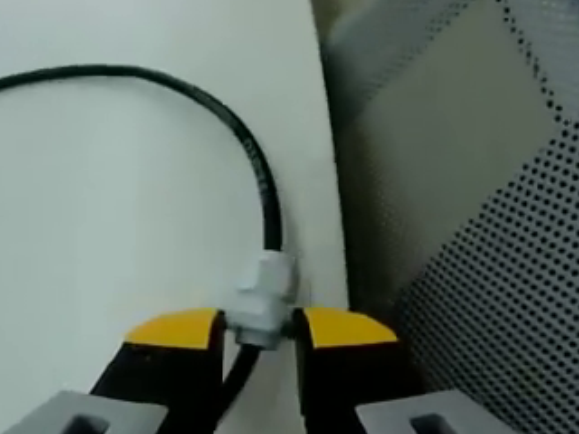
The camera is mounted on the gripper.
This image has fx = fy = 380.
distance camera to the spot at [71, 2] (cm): 19
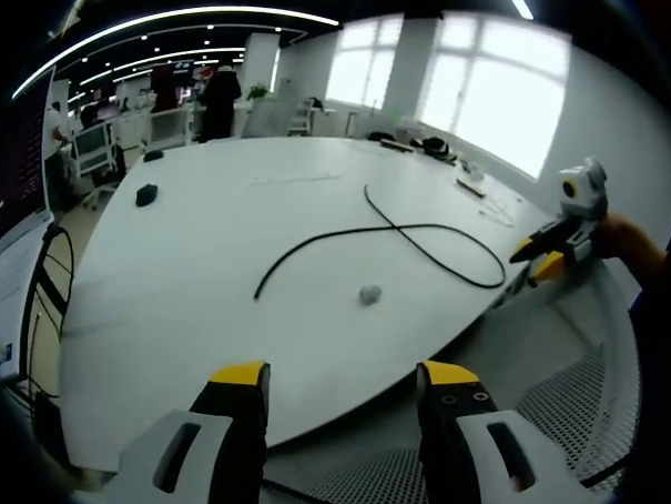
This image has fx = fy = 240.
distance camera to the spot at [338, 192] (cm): 62
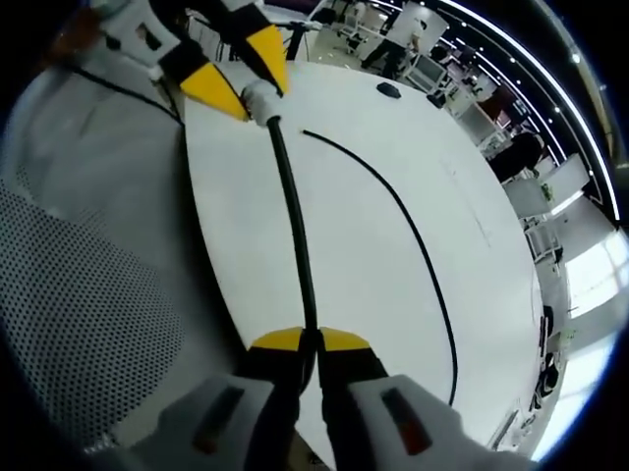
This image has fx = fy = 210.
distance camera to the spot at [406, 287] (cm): 26
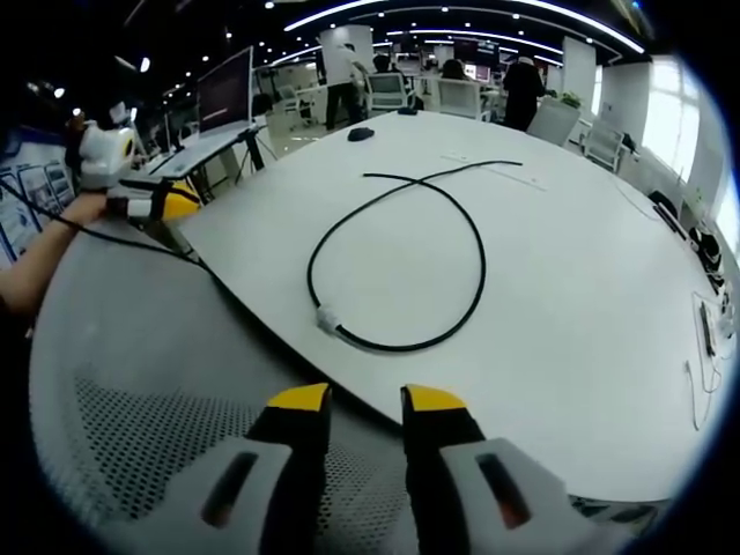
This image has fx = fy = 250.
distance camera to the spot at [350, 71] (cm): 250
